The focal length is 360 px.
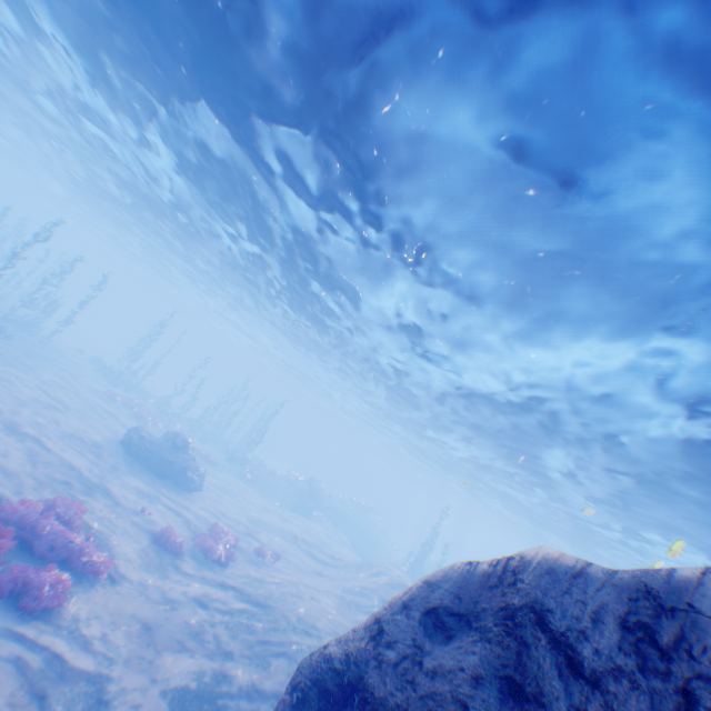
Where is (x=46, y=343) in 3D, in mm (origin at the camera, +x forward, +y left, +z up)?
(28109, 24464, 922)

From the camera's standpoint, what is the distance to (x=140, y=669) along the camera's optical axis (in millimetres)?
7355

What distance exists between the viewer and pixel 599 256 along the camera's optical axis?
7930 millimetres

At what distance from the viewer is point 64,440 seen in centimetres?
1530

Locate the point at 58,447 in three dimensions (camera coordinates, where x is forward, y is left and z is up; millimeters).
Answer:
(14344, 11990, -3698)

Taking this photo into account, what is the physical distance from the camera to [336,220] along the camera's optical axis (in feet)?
42.5

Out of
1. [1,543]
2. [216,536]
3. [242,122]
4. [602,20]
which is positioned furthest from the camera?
[216,536]

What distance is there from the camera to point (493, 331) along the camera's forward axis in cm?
1277

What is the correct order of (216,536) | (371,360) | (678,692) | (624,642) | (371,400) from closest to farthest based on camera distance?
(678,692), (624,642), (216,536), (371,360), (371,400)

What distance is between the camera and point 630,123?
18.8 feet

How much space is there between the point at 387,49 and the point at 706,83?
5.24 m

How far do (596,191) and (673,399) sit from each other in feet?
23.3

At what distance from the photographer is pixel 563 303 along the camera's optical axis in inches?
382

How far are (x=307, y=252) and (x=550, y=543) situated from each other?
43.1 meters

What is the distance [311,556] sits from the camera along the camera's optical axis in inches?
835

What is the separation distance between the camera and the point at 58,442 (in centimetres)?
1470

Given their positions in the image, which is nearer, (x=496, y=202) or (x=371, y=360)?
(x=496, y=202)

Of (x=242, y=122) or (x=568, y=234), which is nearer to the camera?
(x=568, y=234)

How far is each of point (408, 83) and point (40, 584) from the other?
1273cm

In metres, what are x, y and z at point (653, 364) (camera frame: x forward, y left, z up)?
(9.58, -8.04, -0.25)

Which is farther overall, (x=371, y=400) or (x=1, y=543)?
(x=371, y=400)

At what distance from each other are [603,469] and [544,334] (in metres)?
9.78

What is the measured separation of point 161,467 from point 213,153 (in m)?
15.5
